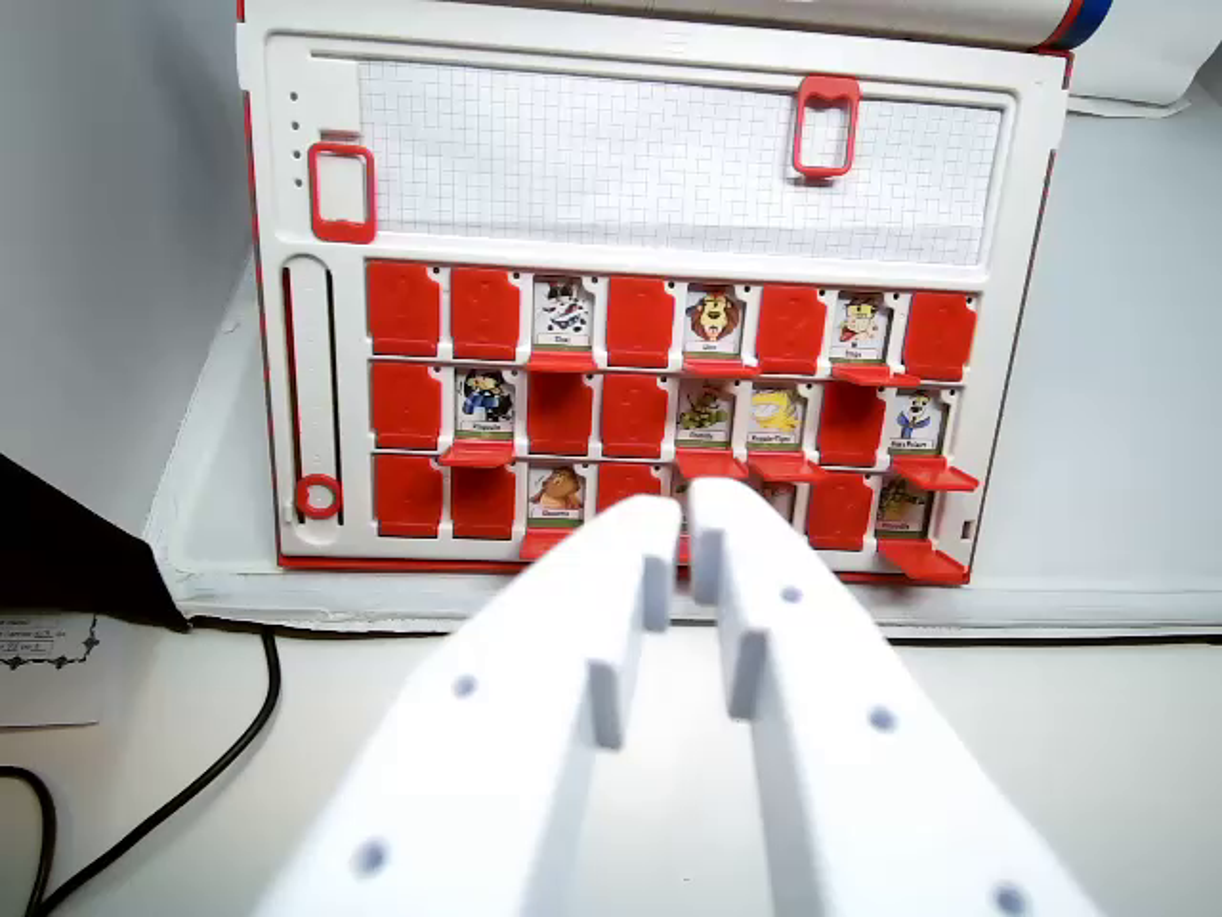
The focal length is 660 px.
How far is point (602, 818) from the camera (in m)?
0.27
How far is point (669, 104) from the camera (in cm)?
25.3
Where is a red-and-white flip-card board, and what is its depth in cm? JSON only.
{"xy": [640, 134], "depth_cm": 25.5}
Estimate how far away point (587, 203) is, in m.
0.26
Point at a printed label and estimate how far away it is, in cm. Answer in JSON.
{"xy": [48, 640], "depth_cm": 28.2}
